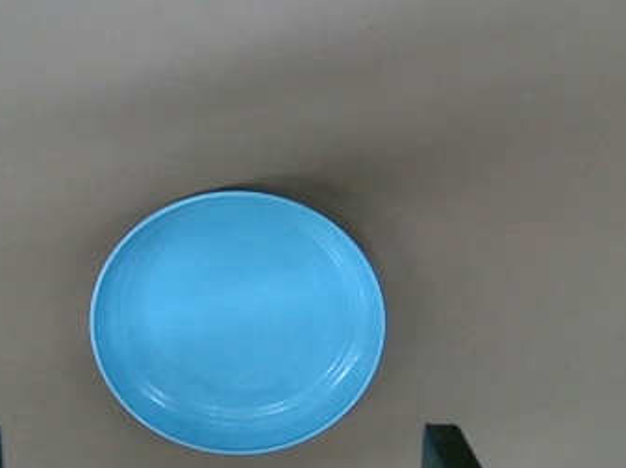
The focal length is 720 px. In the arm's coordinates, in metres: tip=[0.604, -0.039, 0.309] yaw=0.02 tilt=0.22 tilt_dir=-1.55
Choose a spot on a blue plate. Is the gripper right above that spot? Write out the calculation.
Blue plate: at (237, 322)
Spot straight below the gripper: (241, 117)
Gap right in the picture ~ -0.007 m
Gap up in the picture ~ -0.145 m
Picture right, in the arm's axes = (cos(yaw), sin(yaw)) = (cos(0.02), sin(0.02)) = (1.000, 0.020)
Picture up, in the arm's axes = (-sin(yaw), cos(yaw)) = (-0.020, 1.000)
Move = gap right * picture right + gap up * picture up = -0.007 * (1.000, 0.020) + (-0.145) * (-0.020, 1.000) = (-0.004, -0.145) m
New position = tip + move = (0.604, -0.039) + (-0.004, -0.145) = (0.600, -0.184) m
Length of the move = sqrt((-0.004)**2 + (-0.145)**2) = 0.145 m
Lined up (within 0.02 m)? 0.145 >= 0.02, so no
